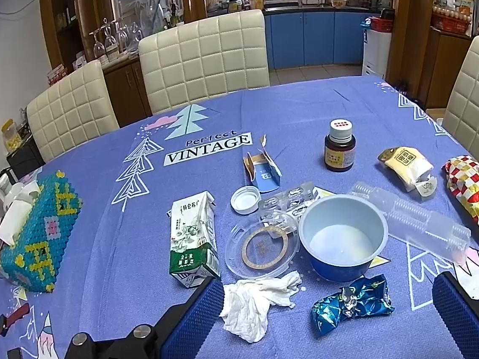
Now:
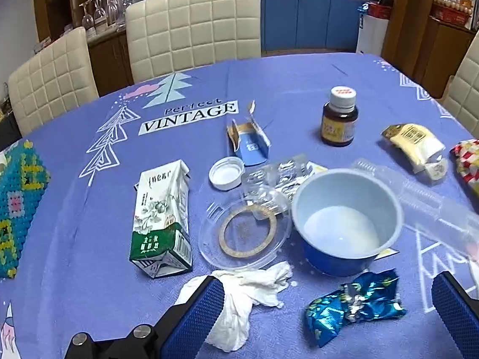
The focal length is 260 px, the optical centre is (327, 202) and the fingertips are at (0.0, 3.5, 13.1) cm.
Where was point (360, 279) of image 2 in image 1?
[356, 283]
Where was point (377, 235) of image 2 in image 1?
[372, 247]
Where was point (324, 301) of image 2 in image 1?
[326, 301]
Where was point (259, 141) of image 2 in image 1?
[271, 171]
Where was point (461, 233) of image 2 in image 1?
[445, 243]
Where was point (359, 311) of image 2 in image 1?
[354, 308]
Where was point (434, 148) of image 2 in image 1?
[423, 168]
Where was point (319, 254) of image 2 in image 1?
[322, 264]
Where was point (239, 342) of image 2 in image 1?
[260, 335]
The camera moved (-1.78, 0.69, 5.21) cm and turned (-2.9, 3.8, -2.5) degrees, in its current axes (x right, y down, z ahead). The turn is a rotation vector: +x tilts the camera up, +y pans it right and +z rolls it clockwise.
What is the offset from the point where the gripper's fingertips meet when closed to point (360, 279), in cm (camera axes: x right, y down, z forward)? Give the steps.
Match in image 1: (356, 283)
Lens distortion: small
Without the rotation = (356, 283) rotated by (2.9, -3.8, 2.5) degrees = (335, 269)
Parallax in x = 335 - 360 = -25 px
Pixels from centre = 335 - 327 = 8 px
Depth = (focal length × move right - pixels from centre × move ahead) / parallax = (260 × (-1.78) - 8 × 5.21) / (-25) = (-462.8 - 41.68) / (-25) = -504.48 / (-25) = 20.2 cm
Right of the camera ≈ 2.7 cm
Down from the camera ≈ 6.2 cm
From the fingertips = (right, down, depth) - fingertips = (2.7, 6.2, 20.2) - (0.0, 3.5, 13.1) = (2.7, 2.7, 7.1) cm
If I closed now, would that point be between the fingertips? no
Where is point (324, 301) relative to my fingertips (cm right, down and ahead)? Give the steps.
Match in image 1: (326, 301)
Lens distortion: small
Without the rotation = (326, 301) rotated by (2.9, -3.8, 2.5) degrees = (305, 286)
Parallax in x = 305 - 324 = -19 px
Pixels from centre = 305 - 327 = -22 px
Depth = (focal length × move right - pixels from centre × move ahead) / parallax = (260 × (-1.78) - (-22) × 5.21) / (-19) = (-462.8 - (-114.62)) / (-19) = -348.18 / (-19) = 18.3 cm
Right of the camera ≈ -0.2 cm
Down from the camera ≈ 7.4 cm
From the fingertips = (right, down, depth) - fingertips = (-0.2, 7.4, 18.3) - (0.0, 3.5, 13.1) = (-0.2, 3.9, 5.2) cm
If I closed now, would that point be between the fingertips? no
